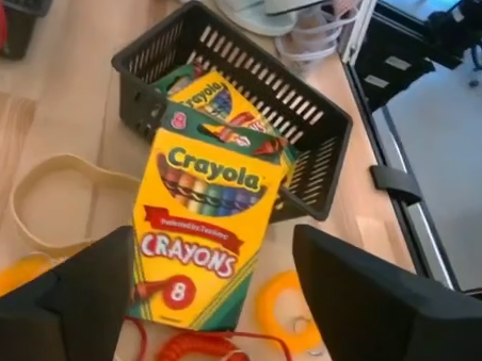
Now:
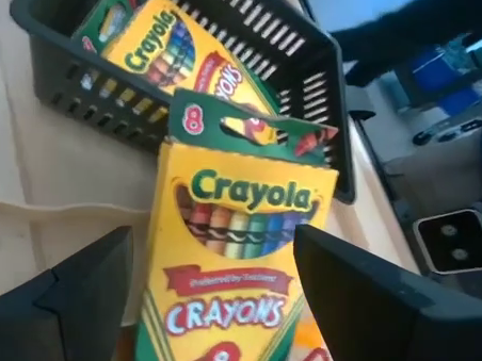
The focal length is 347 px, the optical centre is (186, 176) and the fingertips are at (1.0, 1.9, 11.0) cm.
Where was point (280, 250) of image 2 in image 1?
[232, 216]
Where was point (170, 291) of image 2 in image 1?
[146, 222]
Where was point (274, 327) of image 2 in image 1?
[225, 278]
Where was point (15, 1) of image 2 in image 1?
[116, 55]
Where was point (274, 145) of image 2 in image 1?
[235, 143]
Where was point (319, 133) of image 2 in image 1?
[274, 142]
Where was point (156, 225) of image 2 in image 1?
[143, 176]
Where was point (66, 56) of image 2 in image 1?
[134, 86]
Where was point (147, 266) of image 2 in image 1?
[134, 201]
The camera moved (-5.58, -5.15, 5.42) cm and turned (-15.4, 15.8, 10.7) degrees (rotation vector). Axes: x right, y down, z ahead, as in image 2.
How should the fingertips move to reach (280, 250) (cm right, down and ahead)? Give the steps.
In image 1: (232, 216)
Lens distortion: small
Corrected for the turn = (232, 216) rotated by (15.4, -15.8, -10.7) degrees = (133, 122)
Parallax in x = 133 − 280 = -147 px
Pixels from centre = 133 − 186 = -53 px
Depth = (focal length × move right − pixels from centre × move ahead) / parallax = (347 × (-5.58) − (-53) × 5.42) / (-147) = (-1936.26 − (-287.26)) / (-147) = -1649 / (-147) = 11.2 cm
Right of the camera = (x − centre x) × depth / focal length = (280 − 186) × 11.2 / 347 = 3.0 cm
Down from the camera = (y − centre y) × depth / focal length = (250 − 176) × 11.2 / 347 = 2.4 cm
From the fingertips = (right, down, depth) − fingertips = (3.0, 2.4, 11.2) − (1.0, 1.9, 11.0) = (2.0, 0.5, 0.2) cm
If I closed now, would that point be between the fingertips? maybe
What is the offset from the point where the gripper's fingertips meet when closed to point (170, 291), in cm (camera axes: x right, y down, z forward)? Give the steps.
In image 1: (146, 222)
Lens distortion: small
Corrected for the turn = (146, 222) rotated by (15.4, -15.8, -10.7) degrees = (45, 145)
Parallax in y = 145 − 291 = -146 px
Pixels from centre = 145 − 176 = -31 px
Depth = (focal length × move down − pixels from centre × move ahead) / parallax = (347 × (-5.15) − (-31) × 5.42) / (-146) = (-1787.05 − (-168.02)) / (-146) = -1619.03 / (-146) = 11.1 cm
Right of the camera = (x − centre x) × depth / focal length = (170 − 186) × 11.1 / 347 = -0.5 cm
Down from the camera = (y − centre y) × depth / focal length = (291 − 176) × 11.1 / 347 = 3.7 cm
From the fingertips = (right, down, depth) − fingertips = (-0.5, 3.7, 11.1) − (1.0, 1.9, 11.0) = (-1.5, 1.8, 0.1) cm
If I closed now, would that point be between the fingertips? maybe
